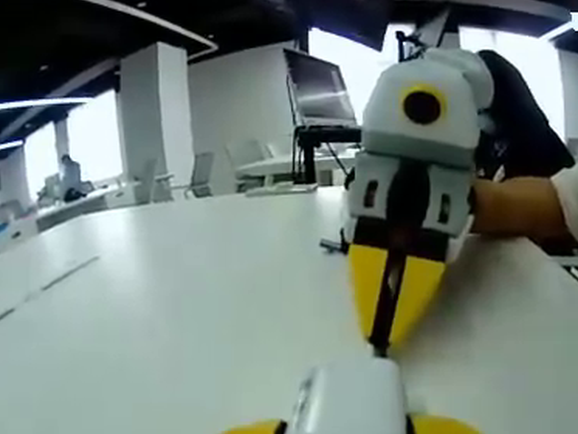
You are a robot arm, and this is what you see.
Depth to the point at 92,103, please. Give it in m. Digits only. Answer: 5.086
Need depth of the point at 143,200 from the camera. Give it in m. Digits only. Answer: 2.746
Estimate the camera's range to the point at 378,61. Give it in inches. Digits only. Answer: 166.3
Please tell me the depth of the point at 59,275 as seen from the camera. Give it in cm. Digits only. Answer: 37.1
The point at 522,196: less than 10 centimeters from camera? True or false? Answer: False.
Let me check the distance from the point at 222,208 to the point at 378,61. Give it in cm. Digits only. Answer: 443.0
